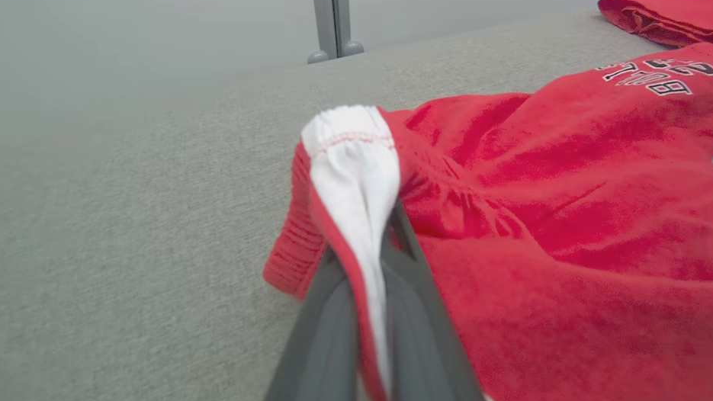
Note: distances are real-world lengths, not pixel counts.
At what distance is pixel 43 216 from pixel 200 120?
0.383 feet

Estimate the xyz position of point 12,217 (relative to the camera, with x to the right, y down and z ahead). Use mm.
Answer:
(-209, 10, 232)

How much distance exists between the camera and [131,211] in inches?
8.82

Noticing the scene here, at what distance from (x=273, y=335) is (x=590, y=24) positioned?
44.3cm

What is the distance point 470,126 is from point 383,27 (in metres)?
0.506

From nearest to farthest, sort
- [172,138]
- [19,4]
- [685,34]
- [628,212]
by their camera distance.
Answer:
[628,212]
[172,138]
[685,34]
[19,4]

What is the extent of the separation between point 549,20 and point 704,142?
26.3cm

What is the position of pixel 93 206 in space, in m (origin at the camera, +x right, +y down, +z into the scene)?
(-0.158, 0.004, 0.231)

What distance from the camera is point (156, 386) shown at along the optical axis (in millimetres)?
157

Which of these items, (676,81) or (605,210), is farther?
(676,81)

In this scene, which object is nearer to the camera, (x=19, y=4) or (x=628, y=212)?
(x=628, y=212)

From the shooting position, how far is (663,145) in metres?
0.191

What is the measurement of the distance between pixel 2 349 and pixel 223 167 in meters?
0.136

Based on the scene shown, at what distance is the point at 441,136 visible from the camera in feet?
0.682

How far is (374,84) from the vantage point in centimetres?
30.7

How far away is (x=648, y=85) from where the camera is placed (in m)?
0.197

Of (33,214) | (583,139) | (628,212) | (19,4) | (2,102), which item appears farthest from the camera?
(2,102)

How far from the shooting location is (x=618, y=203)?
149mm

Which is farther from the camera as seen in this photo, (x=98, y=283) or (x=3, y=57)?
(x=3, y=57)

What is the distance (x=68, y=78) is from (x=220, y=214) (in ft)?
1.627

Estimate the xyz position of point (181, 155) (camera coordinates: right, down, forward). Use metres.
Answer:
(-0.119, -0.031, 0.259)

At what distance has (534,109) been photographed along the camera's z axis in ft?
0.698

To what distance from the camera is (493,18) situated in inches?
27.14
